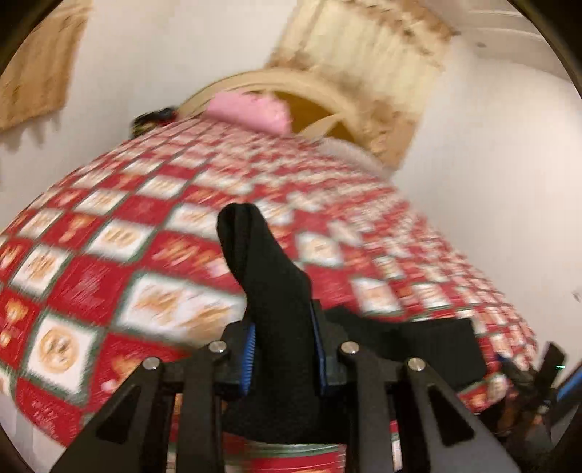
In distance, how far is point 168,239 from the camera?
28.5 centimetres

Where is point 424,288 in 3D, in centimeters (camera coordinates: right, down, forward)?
(30.4, 8.6, 40.9)

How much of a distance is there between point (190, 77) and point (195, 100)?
0.210 metres

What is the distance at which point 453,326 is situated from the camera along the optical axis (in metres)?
0.283

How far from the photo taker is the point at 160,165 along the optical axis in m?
0.452

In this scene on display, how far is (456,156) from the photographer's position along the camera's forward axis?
158.1 centimetres

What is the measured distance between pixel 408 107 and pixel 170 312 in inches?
81.87

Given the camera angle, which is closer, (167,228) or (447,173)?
(167,228)

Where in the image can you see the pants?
(269, 275)

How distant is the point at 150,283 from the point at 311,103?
1.612 m

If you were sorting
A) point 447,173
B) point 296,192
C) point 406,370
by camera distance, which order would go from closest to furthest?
point 406,370
point 296,192
point 447,173

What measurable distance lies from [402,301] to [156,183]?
527mm

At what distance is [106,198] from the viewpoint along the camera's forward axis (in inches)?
11.54

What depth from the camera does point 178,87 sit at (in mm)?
1184

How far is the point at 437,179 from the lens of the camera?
1751 millimetres

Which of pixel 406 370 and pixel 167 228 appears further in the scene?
pixel 167 228

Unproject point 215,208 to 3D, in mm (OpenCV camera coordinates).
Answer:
(-123, -72, 386)

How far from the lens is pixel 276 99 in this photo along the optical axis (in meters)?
1.319
